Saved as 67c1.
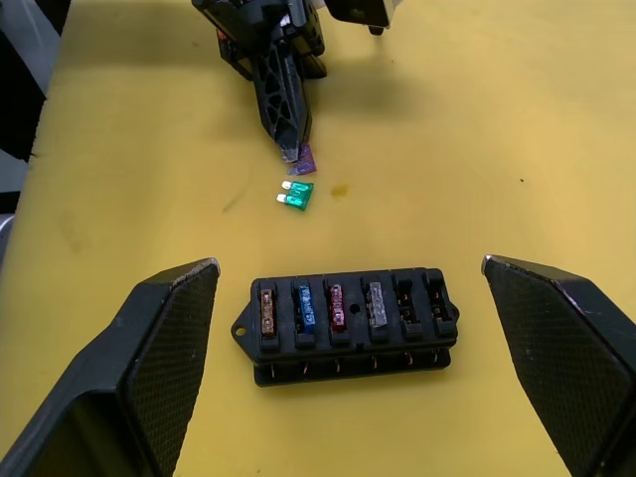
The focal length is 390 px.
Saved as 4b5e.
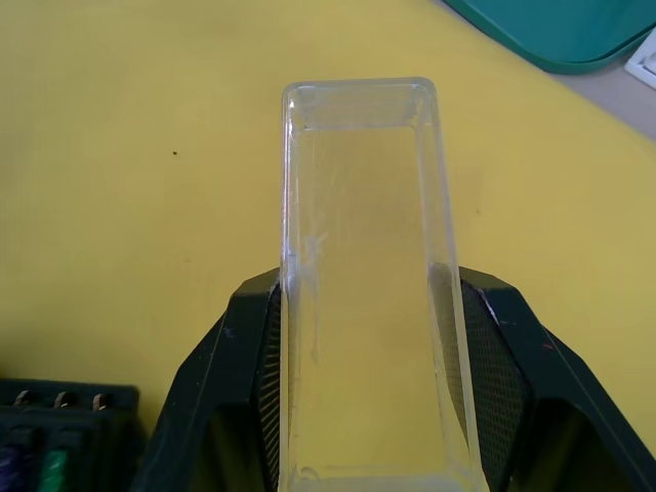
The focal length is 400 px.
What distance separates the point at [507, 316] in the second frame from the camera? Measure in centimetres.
~6.9 centimetres

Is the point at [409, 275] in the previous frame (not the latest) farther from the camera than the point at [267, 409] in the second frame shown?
yes

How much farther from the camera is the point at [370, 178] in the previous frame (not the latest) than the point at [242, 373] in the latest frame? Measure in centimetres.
17.7 centimetres

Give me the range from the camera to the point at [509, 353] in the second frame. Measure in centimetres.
~6.3 centimetres

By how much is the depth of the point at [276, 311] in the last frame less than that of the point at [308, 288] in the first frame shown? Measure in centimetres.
9.6 centimetres

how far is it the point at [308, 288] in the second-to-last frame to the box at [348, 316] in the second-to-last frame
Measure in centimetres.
~2.1 centimetres

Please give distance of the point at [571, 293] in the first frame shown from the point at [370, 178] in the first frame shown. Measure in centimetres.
~17.3 centimetres

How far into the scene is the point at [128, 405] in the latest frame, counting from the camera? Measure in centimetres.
~14.4 centimetres

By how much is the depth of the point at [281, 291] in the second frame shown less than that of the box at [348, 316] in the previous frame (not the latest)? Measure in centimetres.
8.8 centimetres

